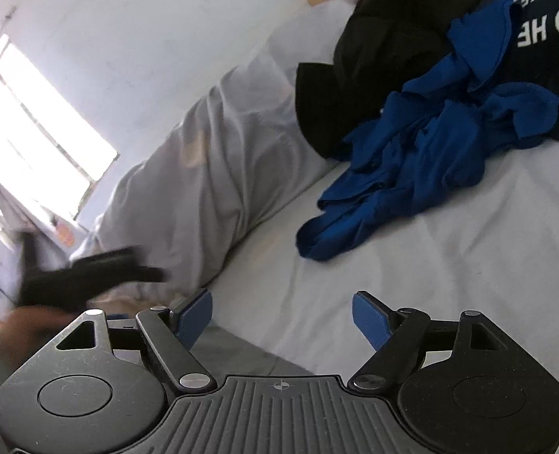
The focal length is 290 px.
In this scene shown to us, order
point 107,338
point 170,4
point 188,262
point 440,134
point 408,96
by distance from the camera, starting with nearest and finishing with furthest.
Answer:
point 107,338 → point 440,134 → point 408,96 → point 188,262 → point 170,4

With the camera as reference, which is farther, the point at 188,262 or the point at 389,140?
the point at 188,262

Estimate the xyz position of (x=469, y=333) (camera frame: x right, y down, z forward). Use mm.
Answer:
(55, 31, 70)

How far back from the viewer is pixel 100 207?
1.205 metres

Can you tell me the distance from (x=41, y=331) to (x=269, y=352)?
0.812 ft

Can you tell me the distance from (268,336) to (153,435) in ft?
1.051

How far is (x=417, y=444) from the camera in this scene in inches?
1.44

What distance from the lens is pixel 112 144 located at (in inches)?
44.10

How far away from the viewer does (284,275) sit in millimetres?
420

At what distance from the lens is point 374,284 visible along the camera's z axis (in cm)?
27.6

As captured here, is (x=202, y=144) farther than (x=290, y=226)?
Yes

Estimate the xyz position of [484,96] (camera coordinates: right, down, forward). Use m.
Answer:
(0.258, -0.163, 0.282)

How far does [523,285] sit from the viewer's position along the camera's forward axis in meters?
0.151

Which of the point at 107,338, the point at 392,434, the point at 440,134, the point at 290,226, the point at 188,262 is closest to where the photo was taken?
the point at 392,434

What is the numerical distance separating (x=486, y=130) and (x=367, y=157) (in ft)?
0.640

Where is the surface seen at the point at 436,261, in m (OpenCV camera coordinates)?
(0.137, 0.030, 0.233)

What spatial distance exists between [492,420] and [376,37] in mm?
488

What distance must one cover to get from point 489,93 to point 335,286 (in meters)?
0.304

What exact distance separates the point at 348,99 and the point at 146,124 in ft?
3.146

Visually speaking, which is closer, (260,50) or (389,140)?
(389,140)

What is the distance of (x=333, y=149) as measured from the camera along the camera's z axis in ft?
1.755

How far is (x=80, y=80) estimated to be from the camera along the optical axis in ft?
3.258

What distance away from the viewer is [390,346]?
7.0 cm
